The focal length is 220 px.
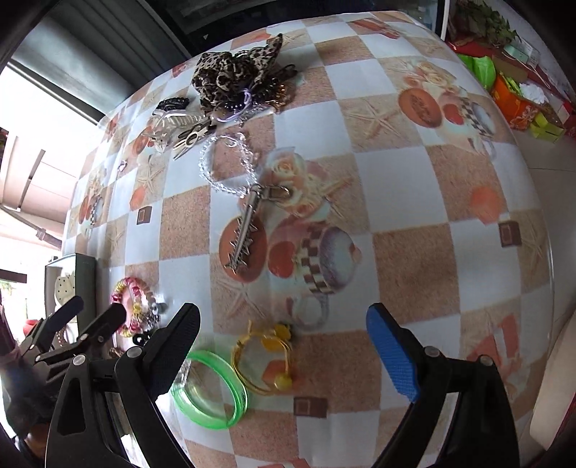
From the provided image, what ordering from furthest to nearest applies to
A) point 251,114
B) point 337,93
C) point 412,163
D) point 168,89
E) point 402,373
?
point 168,89 → point 251,114 → point 337,93 → point 412,163 → point 402,373

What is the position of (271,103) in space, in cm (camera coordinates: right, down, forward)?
(-1.1, -14.3, 18.9)

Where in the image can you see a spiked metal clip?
(245, 230)

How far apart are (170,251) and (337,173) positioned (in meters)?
0.165

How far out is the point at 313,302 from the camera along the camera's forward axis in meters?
0.150

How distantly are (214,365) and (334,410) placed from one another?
3.87 inches

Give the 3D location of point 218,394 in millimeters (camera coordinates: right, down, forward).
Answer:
(-55, 128, 155)

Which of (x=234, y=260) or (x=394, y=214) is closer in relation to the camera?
(x=394, y=214)

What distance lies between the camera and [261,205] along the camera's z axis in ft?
0.572

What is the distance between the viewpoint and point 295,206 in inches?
6.54

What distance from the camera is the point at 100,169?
0.928ft

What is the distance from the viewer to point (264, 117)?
0.633ft

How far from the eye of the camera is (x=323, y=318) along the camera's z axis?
14.6 cm

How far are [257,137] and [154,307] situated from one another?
7.50 inches

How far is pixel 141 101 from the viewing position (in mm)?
296

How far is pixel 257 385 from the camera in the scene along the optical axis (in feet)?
0.488

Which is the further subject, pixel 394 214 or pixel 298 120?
pixel 298 120

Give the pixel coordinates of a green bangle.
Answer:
(209, 389)

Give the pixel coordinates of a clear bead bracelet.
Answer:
(223,166)

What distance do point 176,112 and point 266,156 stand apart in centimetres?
13.0

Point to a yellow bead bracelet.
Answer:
(265, 358)
